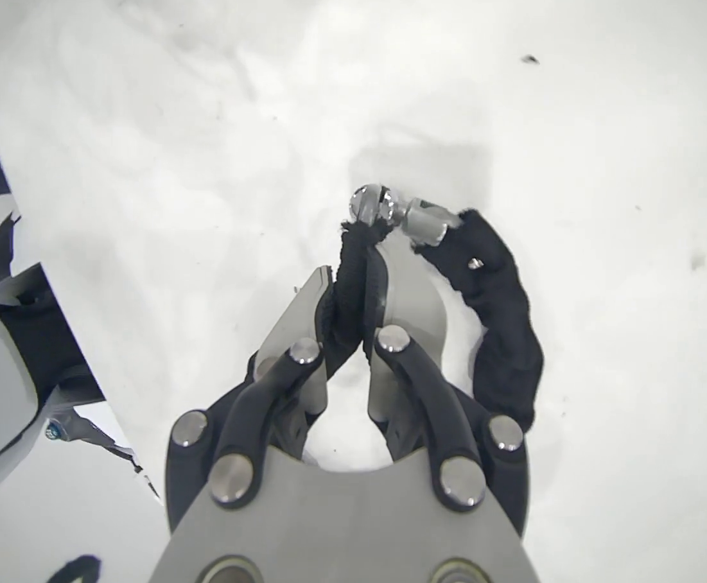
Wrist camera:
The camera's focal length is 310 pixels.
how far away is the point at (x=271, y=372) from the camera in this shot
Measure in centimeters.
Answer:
8.1 cm
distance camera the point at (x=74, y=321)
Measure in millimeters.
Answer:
240 mm
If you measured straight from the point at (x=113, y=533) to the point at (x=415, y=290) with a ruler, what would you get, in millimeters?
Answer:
2014 mm
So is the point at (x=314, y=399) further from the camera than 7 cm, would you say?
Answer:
yes
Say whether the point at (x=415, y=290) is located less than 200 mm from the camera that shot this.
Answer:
yes
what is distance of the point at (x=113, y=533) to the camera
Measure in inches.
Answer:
53.7 in
